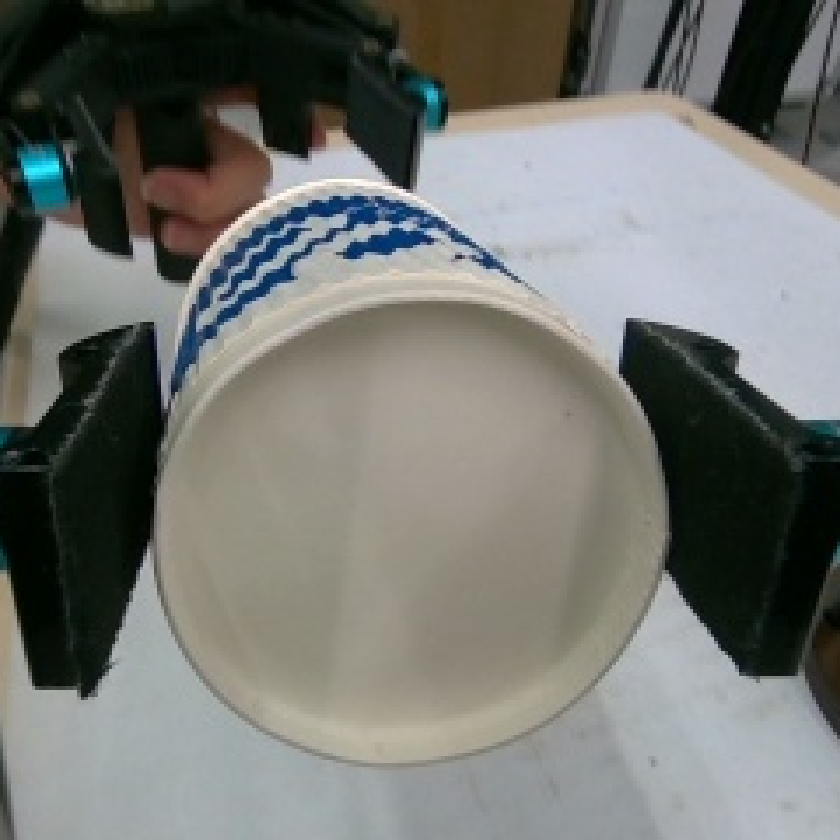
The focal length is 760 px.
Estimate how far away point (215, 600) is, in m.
0.088
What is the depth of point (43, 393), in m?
0.381
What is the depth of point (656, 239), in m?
0.477
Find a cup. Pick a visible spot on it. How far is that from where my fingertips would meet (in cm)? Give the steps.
Where the fingertips would meet: at (390, 462), depth ~ 11.2 cm
Cup: at (407, 526), depth ~ 8.6 cm
Ahead = object depth - fingertip depth = 8.6 - 11.2 = -2.6 cm
Right of the fingertips ~ 0.0 cm
Down from the fingertips ~ 0.6 cm
Distance = sqrt(ahead**2 + right**2 + down**2) = sqrt((-2.6)**2 + 0.0**2 + 0.6**2) = 2.7 cm
